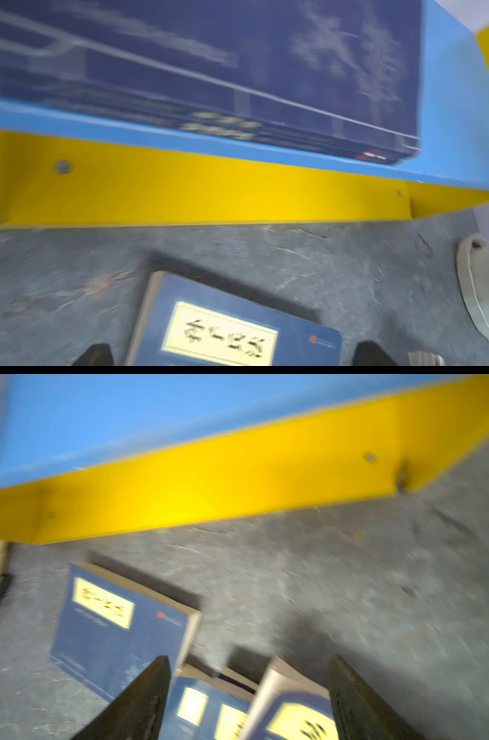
Relative to the camera, the spot at pixel <251, 200> sits at a depth of 28.8cm.
Along the viewing axis, the spot at pixel <479, 127> lies beyond the spot at pixel <292, 159> by 17.4cm.
The spot at pixel <453, 354> lies at a distance from the spot at pixel <292, 159> of about 45.6cm.
